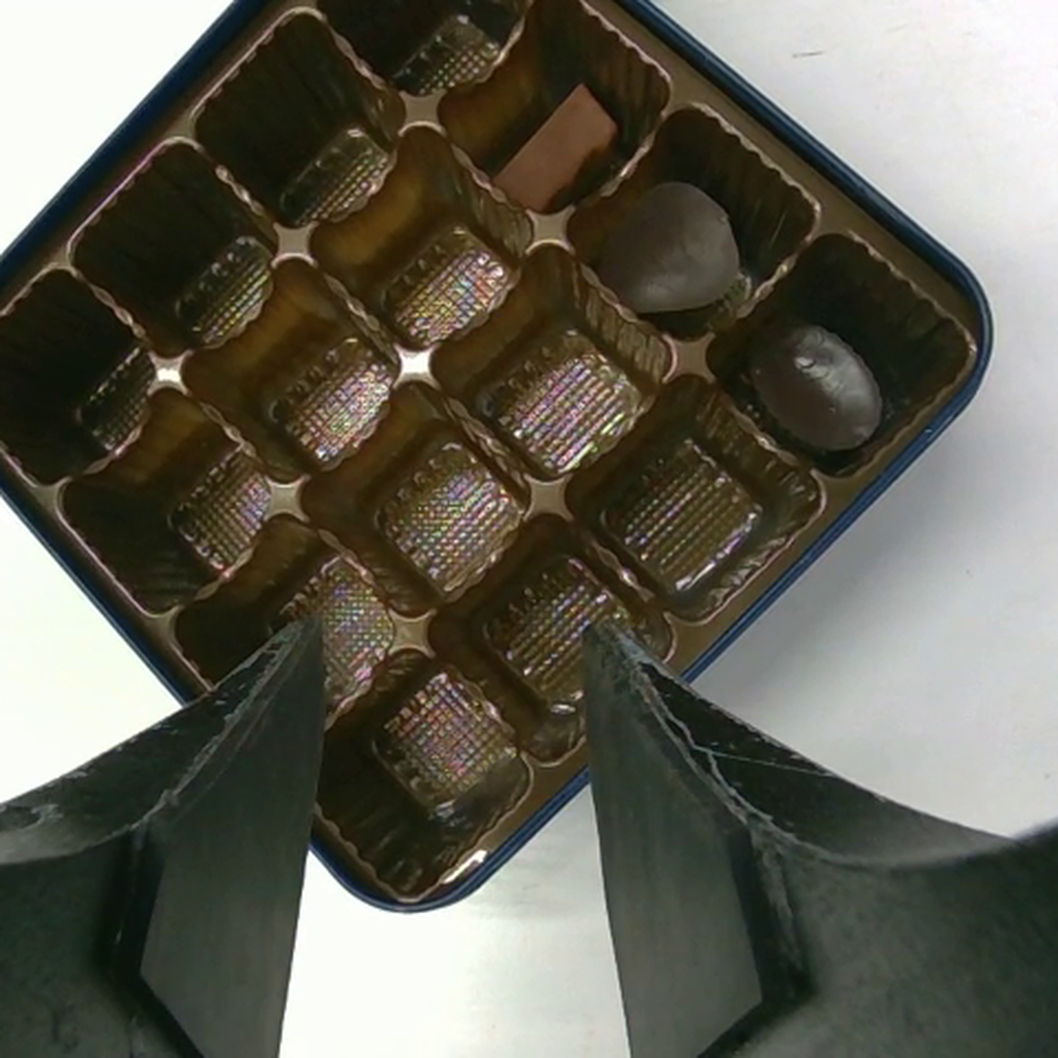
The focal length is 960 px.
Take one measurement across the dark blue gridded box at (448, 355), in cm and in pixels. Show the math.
True size ≈ 18.1 cm
Edges: (147, 657), (732, 73)
Apparent size = √((732 − 147)² + (657 − 73)²) = 827 px
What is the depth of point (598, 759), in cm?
12.5
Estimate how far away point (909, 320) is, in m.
0.20
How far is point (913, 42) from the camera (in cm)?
25.2
